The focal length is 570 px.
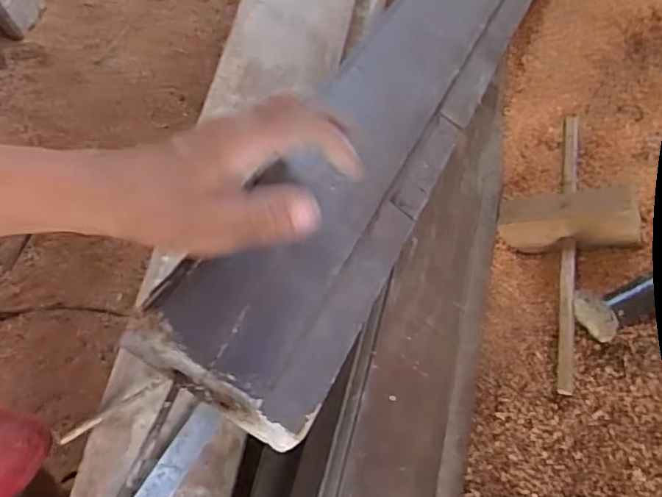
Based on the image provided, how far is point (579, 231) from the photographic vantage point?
56.7 cm

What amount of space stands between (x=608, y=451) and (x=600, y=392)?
0.05 m

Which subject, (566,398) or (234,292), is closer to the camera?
(234,292)

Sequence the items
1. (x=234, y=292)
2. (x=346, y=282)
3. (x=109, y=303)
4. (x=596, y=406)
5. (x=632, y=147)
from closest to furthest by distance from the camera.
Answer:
(x=234, y=292)
(x=346, y=282)
(x=596, y=406)
(x=632, y=147)
(x=109, y=303)

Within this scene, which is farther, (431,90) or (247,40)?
(247,40)

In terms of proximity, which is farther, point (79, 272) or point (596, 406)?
point (79, 272)

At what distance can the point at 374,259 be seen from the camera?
1.399ft

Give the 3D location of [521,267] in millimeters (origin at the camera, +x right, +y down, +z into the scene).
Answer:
(203, 21, 603)

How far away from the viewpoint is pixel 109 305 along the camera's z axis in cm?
123.9

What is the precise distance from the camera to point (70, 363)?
1176 mm

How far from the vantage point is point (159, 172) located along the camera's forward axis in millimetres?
308

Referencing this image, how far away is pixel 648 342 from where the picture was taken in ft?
1.69

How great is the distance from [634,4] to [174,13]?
1.23 metres

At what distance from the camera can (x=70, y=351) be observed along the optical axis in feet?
3.90

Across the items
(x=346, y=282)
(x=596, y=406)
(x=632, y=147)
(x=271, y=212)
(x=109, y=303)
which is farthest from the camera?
(x=109, y=303)

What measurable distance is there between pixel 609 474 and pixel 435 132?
32.8 cm

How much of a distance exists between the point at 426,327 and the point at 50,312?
3.245 ft

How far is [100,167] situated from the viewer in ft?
1.03

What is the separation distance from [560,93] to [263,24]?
368mm

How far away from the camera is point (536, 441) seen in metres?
0.49

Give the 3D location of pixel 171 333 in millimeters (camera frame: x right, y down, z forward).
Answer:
(-94, 50, 333)

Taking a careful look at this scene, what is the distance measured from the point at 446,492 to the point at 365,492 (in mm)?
86

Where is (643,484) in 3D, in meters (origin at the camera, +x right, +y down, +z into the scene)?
(0.255, 0.193, 0.463)
